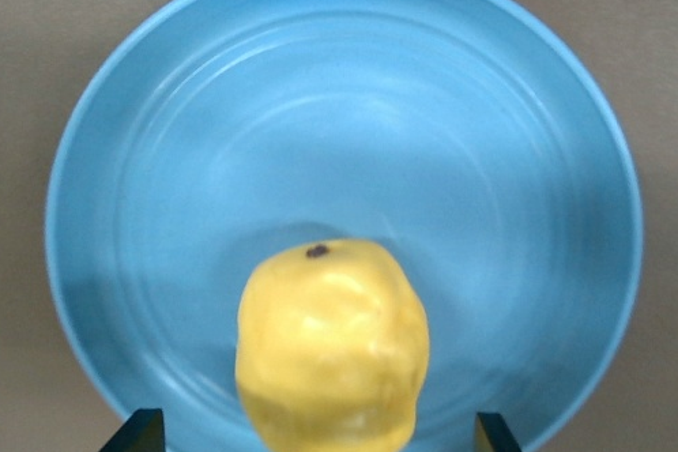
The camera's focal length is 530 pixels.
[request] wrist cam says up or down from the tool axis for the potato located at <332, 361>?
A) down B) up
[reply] B
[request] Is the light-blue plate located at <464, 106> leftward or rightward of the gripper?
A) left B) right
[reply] B
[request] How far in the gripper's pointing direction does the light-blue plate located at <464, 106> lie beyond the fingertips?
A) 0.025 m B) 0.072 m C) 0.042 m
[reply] A
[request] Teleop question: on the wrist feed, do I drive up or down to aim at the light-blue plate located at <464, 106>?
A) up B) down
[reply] A
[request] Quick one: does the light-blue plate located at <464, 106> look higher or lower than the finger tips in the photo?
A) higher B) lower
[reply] A
